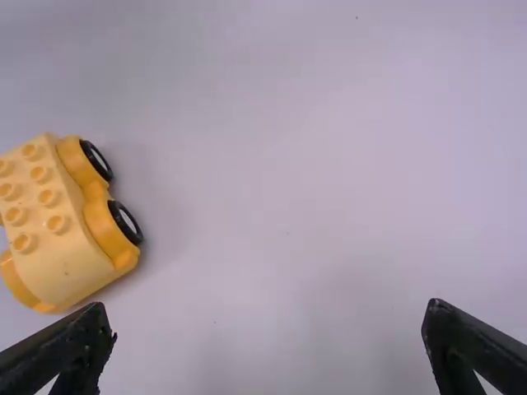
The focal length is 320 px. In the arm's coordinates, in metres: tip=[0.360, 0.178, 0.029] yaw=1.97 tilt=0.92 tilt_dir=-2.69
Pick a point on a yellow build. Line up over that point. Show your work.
Yellow build: pixel (74, 238)
Where the gripper would land: (278, 337)
Offset right in the picture ≈ -0.089 m
Offset up in the picture ≈ 0.040 m
Picture right, in the arm's axes = (cos(yaw), sin(yaw)) = (cos(1.97), sin(1.97)) = (-0.389, 0.921)
Picture up, in the arm's axes = (-sin(yaw), cos(yaw)) = (-0.921, -0.389)
Move = offset right * picture right + offset up * picture up = -0.089 * (-0.389, 0.921) + 0.040 * (-0.921, -0.389) = (-0.002, -0.098) m
New position = tip + move = (0.360, 0.178) + (-0.002, -0.098) = (0.358, 0.080) m
Distance to move = sqrt((-0.002)^2 + (-0.098)^2) = 0.098 m
Lined up to begin with (within 0.02 m)? 0.098 >= 0.02, so no
